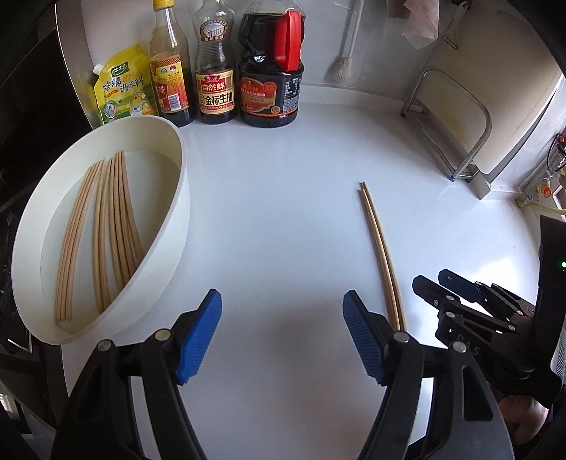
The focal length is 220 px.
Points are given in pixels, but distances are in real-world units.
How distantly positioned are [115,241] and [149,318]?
0.297 feet

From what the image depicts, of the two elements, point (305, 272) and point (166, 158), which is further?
point (166, 158)

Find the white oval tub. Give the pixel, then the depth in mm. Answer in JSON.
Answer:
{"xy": [184, 198], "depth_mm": 168}

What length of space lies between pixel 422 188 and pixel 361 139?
135mm

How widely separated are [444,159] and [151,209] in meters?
0.504

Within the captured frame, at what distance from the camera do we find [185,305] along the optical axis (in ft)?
0.621

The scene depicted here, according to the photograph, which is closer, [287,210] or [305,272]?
[305,272]

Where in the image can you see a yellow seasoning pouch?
(120, 92)

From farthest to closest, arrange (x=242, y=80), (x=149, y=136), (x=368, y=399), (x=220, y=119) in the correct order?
(x=220, y=119)
(x=242, y=80)
(x=149, y=136)
(x=368, y=399)

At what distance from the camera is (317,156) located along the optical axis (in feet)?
0.984

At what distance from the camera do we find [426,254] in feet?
0.790

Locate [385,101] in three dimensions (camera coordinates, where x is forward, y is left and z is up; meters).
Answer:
(0.384, -0.235, 0.311)

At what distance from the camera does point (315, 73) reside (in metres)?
0.332

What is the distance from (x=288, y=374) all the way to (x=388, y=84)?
54.6 centimetres

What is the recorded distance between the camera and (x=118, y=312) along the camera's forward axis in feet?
0.375

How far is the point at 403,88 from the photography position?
354 mm

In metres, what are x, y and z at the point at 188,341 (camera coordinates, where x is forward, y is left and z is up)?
(0.072, 0.037, -0.041)

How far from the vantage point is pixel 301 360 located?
17.7 cm

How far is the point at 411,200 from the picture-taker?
11.10 inches
